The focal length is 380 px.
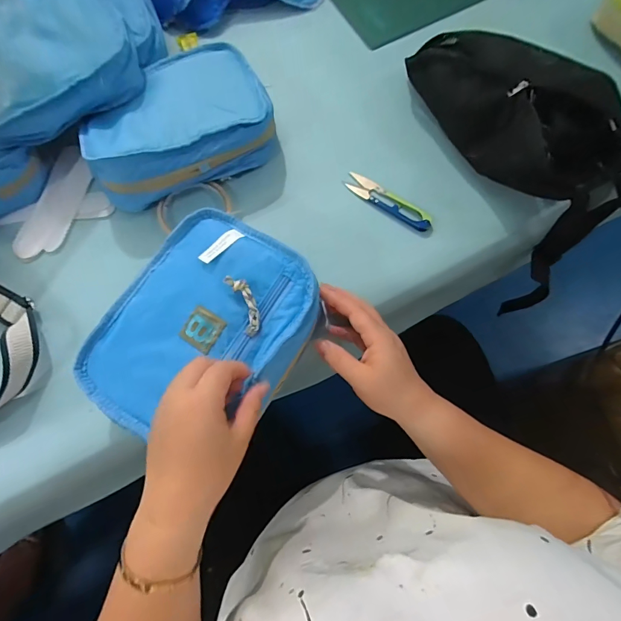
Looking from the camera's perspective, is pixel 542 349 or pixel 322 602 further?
pixel 542 349

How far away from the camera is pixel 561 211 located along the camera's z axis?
0.416 meters

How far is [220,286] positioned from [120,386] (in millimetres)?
132

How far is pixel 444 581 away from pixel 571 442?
1.835 ft

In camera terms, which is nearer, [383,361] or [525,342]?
[383,361]

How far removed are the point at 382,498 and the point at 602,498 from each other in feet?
0.635

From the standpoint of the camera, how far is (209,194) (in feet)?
1.542

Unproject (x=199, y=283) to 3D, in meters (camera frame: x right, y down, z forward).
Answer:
(-0.108, -0.027, 0.364)

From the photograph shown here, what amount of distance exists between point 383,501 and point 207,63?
551 millimetres

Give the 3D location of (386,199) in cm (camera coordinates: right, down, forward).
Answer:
(9.2, -13.5, 45.9)

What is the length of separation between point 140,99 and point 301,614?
20.98 inches

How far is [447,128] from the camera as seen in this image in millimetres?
459

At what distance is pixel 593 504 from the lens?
13.07 inches

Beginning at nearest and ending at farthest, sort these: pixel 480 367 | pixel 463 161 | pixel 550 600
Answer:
pixel 550 600 < pixel 463 161 < pixel 480 367

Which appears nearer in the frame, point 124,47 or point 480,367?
point 124,47

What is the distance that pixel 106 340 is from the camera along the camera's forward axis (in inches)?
14.19

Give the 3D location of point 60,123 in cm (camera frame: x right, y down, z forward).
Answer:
(-29.0, -21.8, 43.6)

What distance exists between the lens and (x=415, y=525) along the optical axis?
0.301 metres

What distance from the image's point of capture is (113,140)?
0.420 metres

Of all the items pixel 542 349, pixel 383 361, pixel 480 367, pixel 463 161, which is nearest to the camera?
pixel 383 361

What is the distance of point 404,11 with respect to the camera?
0.539 metres

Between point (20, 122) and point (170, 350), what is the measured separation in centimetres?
31.4

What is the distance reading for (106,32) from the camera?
0.427 metres
